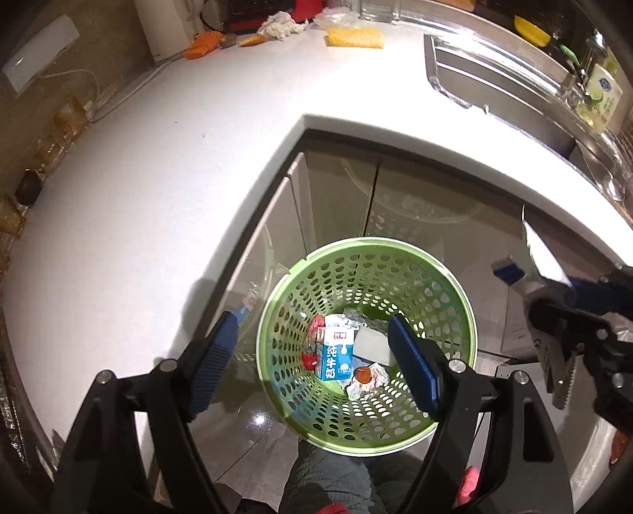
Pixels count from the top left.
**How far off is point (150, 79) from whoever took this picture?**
It's roughly 12.7 in from the lens.

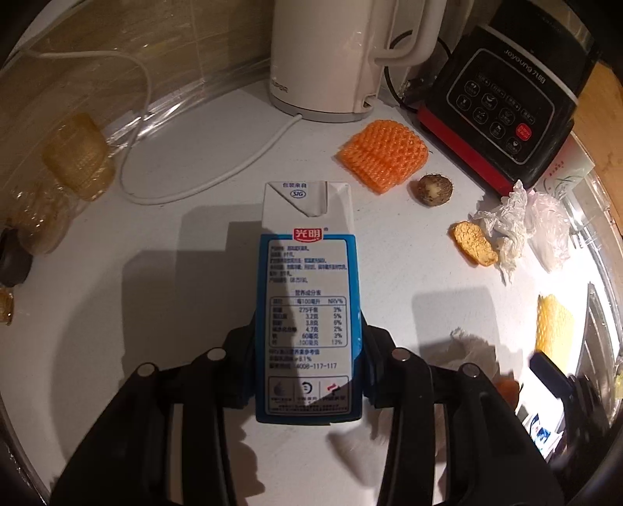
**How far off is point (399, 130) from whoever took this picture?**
It's roughly 7.9 in from the lens.

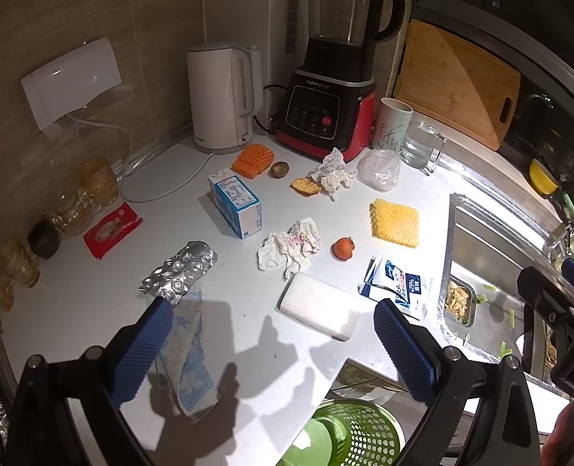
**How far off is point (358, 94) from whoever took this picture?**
It's roughly 17.1 in from the lens.

